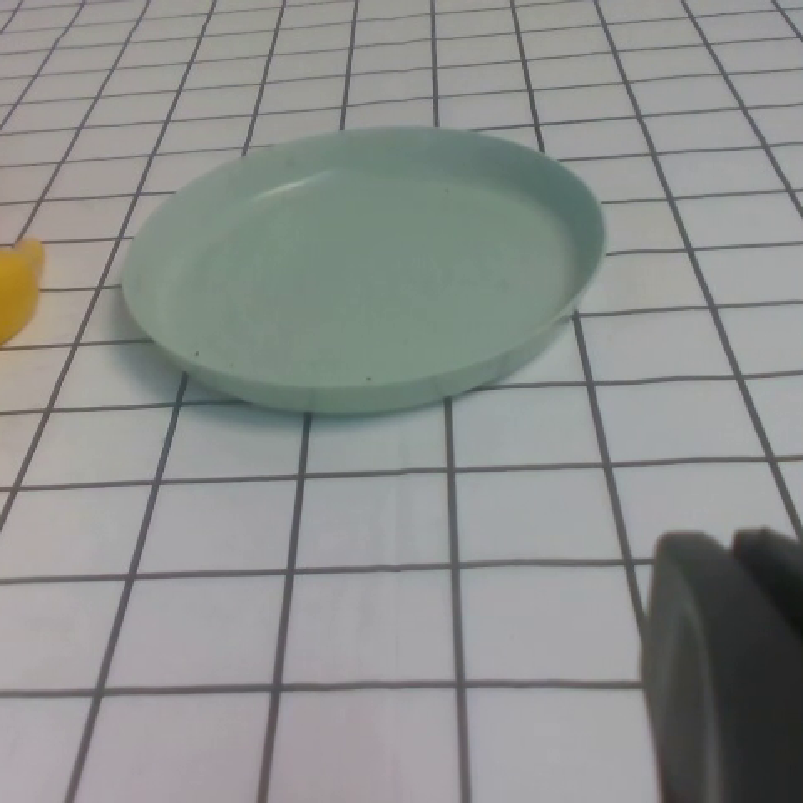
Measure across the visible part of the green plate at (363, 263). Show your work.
Actual span ≈ 18.7 cm
Opposite edges: (122, 271), (594, 271)
Apparent span = 594 - 122 = 472 px
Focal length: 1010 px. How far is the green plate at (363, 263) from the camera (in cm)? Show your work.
Distance = focal length · actual span / apparent span = 1010 · 18.7 / 472 = 40.0 cm
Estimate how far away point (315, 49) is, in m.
0.650
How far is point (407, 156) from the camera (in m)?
0.482
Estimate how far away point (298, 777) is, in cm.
25.3
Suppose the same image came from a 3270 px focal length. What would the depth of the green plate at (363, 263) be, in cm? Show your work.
Distance = focal length · actual span / apparent span = 3270 · 18.7 / 472 = 129.6 cm
